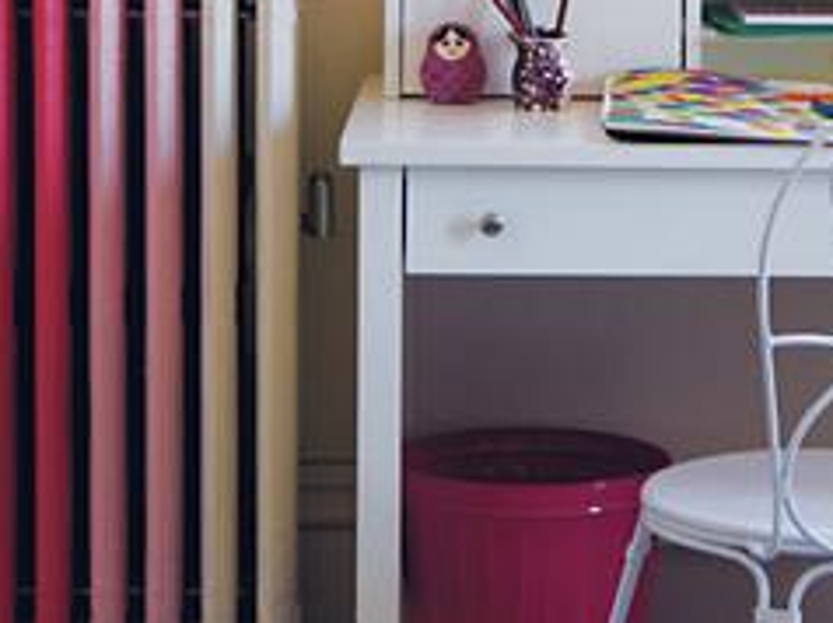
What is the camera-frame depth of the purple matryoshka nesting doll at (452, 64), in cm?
310.5
